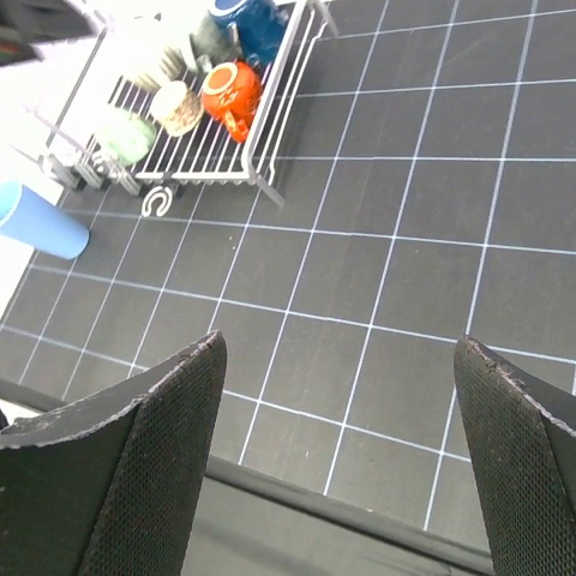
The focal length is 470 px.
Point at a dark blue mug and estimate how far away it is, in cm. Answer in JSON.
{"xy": [258, 21], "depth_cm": 62.3}
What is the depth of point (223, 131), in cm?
70.4
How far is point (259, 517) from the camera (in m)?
0.483
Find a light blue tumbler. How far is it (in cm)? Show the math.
Location: (13, 210)
Edge pixels: (26, 244), (44, 199)
Size in the image = sqrt((44 - 26)^2 + (244 - 199)^2) = 48 px
True size ≈ 7.0 cm
Distance = focal length * true size / size in the image = 470 * 7.0 / 48 = 68.5 cm
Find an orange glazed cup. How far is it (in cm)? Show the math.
Location: (232, 89)
Edge pixels: (221, 122), (240, 63)
Size in the image = sqrt((240 - 221)^2 + (122 - 63)^2) = 62 px
True size ≈ 8.0 cm
Distance = focal length * true size / size in the image = 470 * 8.0 / 62 = 60.6 cm
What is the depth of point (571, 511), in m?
0.073
